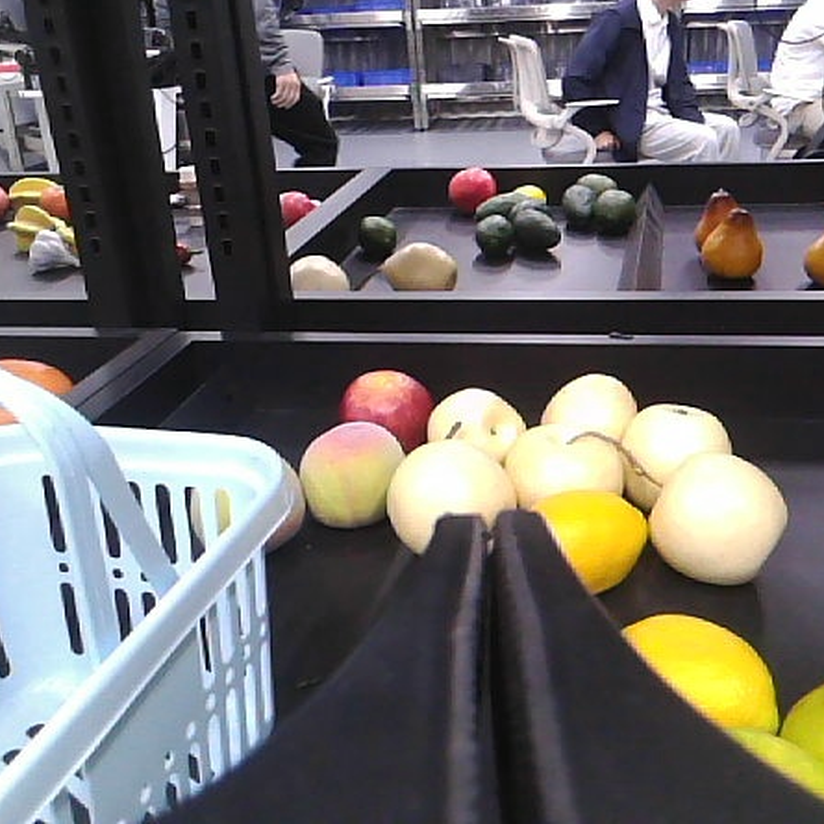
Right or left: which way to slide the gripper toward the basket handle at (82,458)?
Left
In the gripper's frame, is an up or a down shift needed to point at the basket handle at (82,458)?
Down
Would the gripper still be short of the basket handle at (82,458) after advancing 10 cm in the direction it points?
Yes
